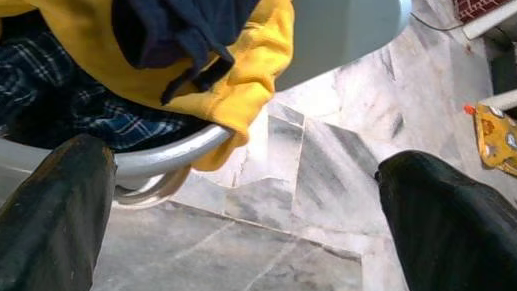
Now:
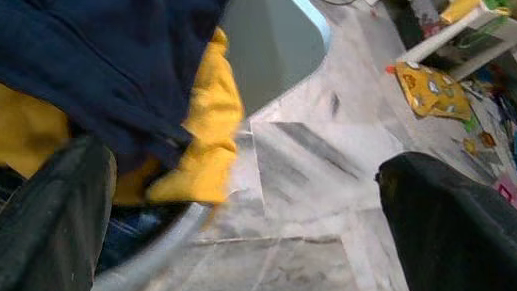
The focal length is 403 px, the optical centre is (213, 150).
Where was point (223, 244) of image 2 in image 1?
[241, 224]
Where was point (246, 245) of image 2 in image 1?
[263, 233]
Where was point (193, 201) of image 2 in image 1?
[215, 123]
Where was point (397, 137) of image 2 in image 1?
hidden
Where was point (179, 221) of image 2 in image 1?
[195, 138]
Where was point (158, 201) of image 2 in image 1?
[179, 113]
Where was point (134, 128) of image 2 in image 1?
[172, 9]
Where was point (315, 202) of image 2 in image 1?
[346, 215]
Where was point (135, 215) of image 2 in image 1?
[156, 122]
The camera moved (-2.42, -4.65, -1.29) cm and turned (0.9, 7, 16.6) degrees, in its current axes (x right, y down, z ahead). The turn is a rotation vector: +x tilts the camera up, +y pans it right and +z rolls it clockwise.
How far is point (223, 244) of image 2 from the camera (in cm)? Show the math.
Match in image 1: (241, 224)
Lens distortion: small
Corrected for the turn = (241, 224) rotated by (-0.9, -7, -16.6) degrees = (213, 226)
Parallax in y = 226 - 244 = -18 px
Pixels from centre = 226 - 150 = 76 px
Depth = (focal length * move down - pixels from centre * move ahead) / parallax = (403 * (-4.65) - 76 * (-1.29)) / (-18) = (-1873.95 - (-98.04)) / (-18) = -1775.91 / (-18) = 98.7 cm
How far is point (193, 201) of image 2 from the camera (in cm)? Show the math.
Match in image 1: (215, 123)
Lens distortion: small
Corrected for the turn = (215, 123) rotated by (-0.9, -7, -16.6) degrees = (159, 137)
Parallax in y = 137 - 201 = -64 px
Pixels from centre = 137 - 150 = -13 px
Depth = (focal length * move down - pixels from centre * move ahead) / parallax = (403 * (-4.65) - (-13) * (-1.29)) / (-64) = (-1873.95 - 16.77) / (-64) = -1890.72 / (-64) = 29.5 cm
